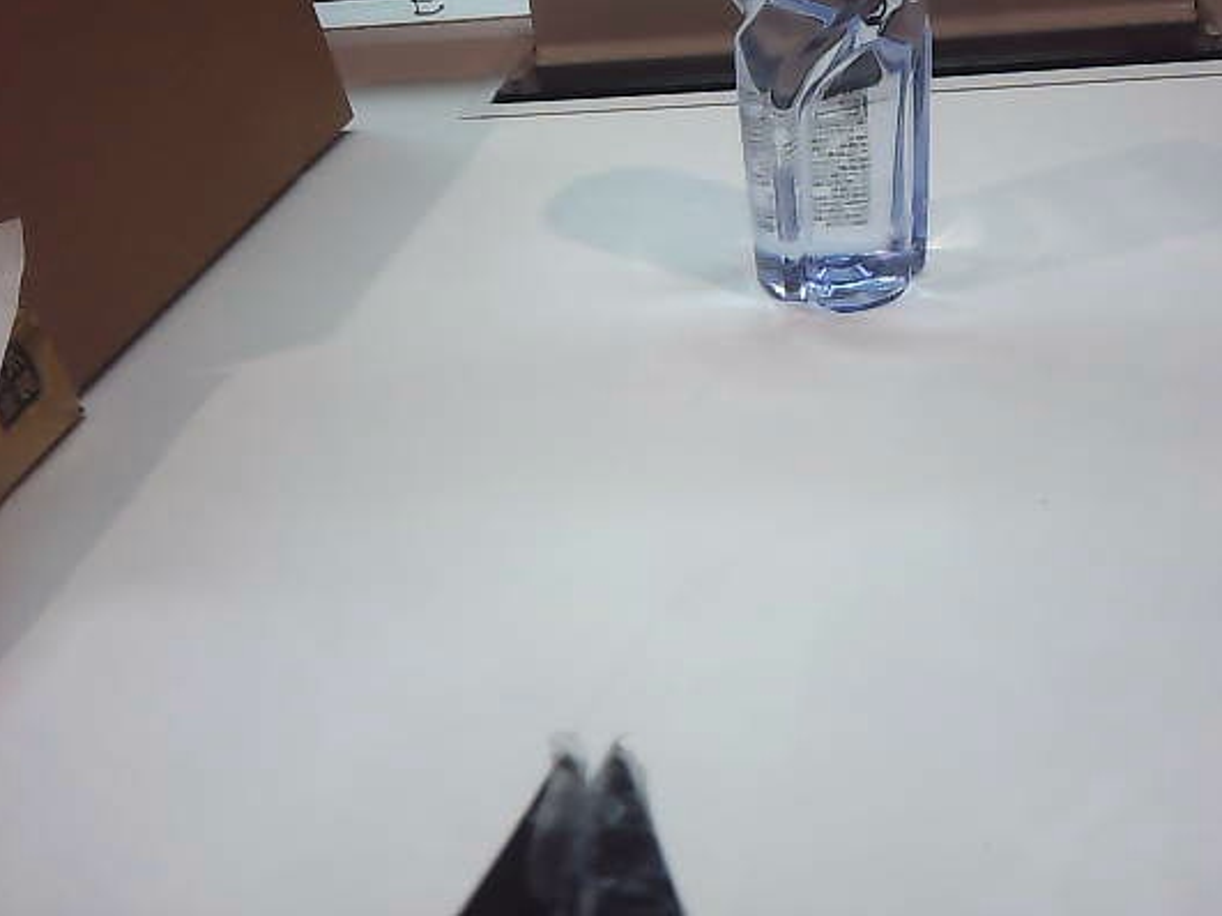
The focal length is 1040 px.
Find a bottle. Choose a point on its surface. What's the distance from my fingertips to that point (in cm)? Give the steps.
Where the fingertips would meet: at (599, 767), depth ≈ 9.6 cm
Bottle: at (836, 65), depth ≈ 31.6 cm
Forward = object depth − fingertip depth = 31.6 − 9.6 = 22.0 cm
Right of the fingertips ≈ 5.1 cm
Down from the fingertips ≈ -12.6 cm
Total distance = √(forward² + right² + down²) = √(22.0² + 5.1² + (-12.6)²) = 25.9 cm
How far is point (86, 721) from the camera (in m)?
0.261
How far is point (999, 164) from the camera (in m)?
0.437
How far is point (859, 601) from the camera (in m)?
0.261
